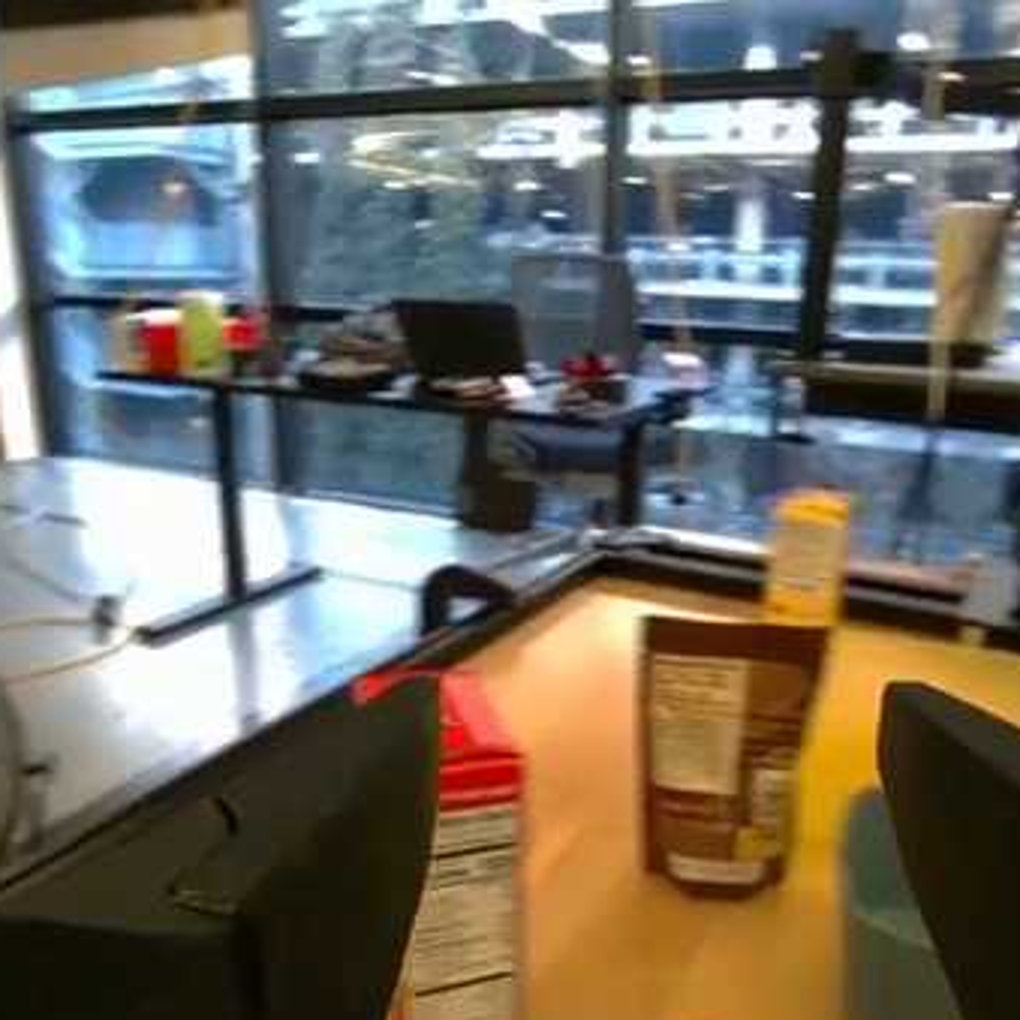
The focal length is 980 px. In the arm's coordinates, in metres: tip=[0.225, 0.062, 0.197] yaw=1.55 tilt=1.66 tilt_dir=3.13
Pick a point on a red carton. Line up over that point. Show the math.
Red carton: pixel (470, 874)
Going straight down, the gripper lands: below the picture
Gap right in the picture ≈ -0.033 m
Gap up in the picture ≈ 0.156 m
Picture right, in the arm's axes = (cos(yaw), sin(yaw)) = (cos(1.55), sin(1.55)) = (0.021, 1.000)
Picture up, in the arm's axes = (-sin(yaw), cos(yaw)) = (-1.000, 0.021)
Move = gap right × picture right + gap up × picture up = -0.033 × (0.021, 1.000) + 0.156 × (-1.000, 0.021) = (-0.157, -0.030) m
New position = tip + move = (0.225, 0.062) + (-0.157, -0.030) = (0.068, 0.032) m
Length of the move = √((-0.157)² + (-0.030)²) = 0.160 m
Already lined up (within 0.02 m)? 0.160 ≥ 0.02, so no
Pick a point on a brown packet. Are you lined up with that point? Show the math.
Brown packet: pixel (726, 750)
Going straight down, the gripper lands: below the picture
Gap right in the picture ≈ 0.063 m
Gap up in the picture ≈ 0.278 m
Picture right, in the arm's axes = (cos(yaw), sin(yaw)) = (cos(1.55), sin(1.55)) = (0.021, 1.000)
Picture up, in the arm's axes = (-sin(yaw), cos(yaw)) = (-1.000, 0.021)
Move = gap right × picture right + gap up × picture up = 0.063 × (0.021, 1.000) + 0.278 × (-1.000, 0.021) = (-0.277, 0.069) m
New position = tip + move = (0.225, 0.062) + (-0.277, 0.069) = (-0.052, 0.131) m
Length of the move = √((-0.277)² + 0.069²) = 0.285 m
Lined up (within 0.02 m)? 0.285 ≥ 0.02, so no
